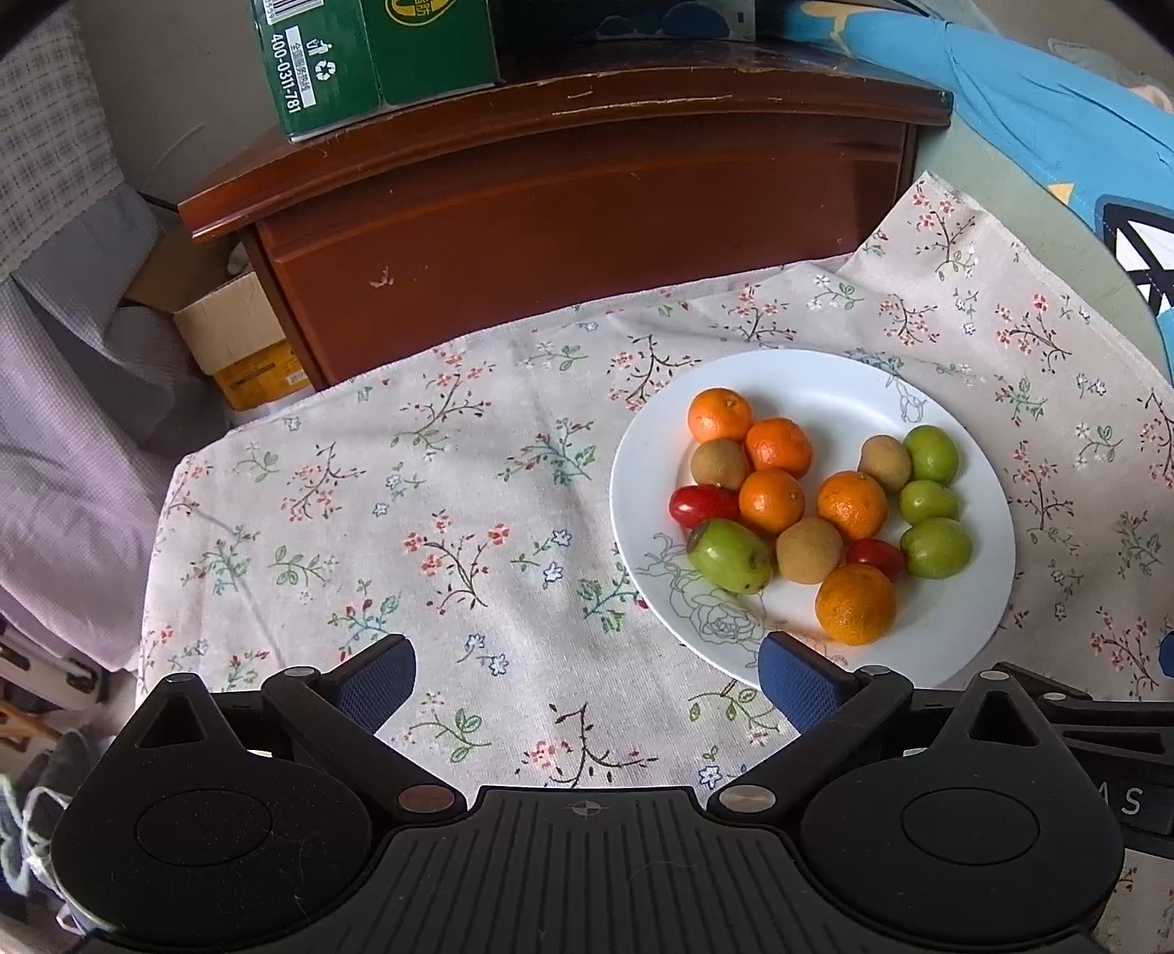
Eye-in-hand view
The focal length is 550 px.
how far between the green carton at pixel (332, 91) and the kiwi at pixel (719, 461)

It comes to 26.6 centimeters.

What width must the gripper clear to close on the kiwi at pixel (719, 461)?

It measures about 2.7 centimeters.

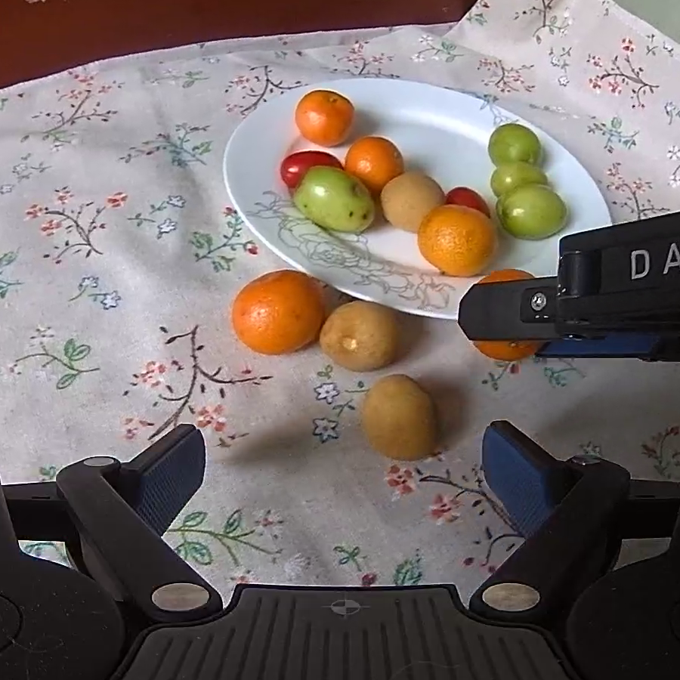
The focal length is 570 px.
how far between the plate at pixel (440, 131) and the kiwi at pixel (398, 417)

It comes to 21.7 centimeters.

